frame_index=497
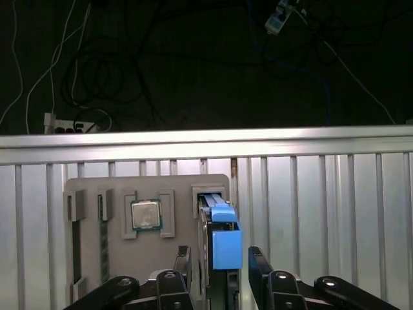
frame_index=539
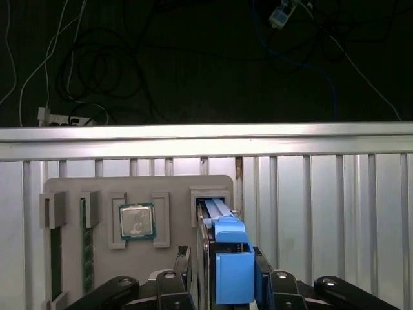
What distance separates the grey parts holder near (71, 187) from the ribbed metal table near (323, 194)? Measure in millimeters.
That's roughly 284 mm.
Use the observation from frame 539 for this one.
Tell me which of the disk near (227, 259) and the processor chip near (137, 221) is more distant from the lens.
The processor chip, it's more distant.
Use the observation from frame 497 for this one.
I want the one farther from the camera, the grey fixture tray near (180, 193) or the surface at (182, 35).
Farther: the surface at (182, 35)
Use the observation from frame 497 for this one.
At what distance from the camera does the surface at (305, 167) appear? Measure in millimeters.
About 342 mm.
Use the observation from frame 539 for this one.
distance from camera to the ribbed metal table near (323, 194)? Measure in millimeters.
Maybe 299 mm.
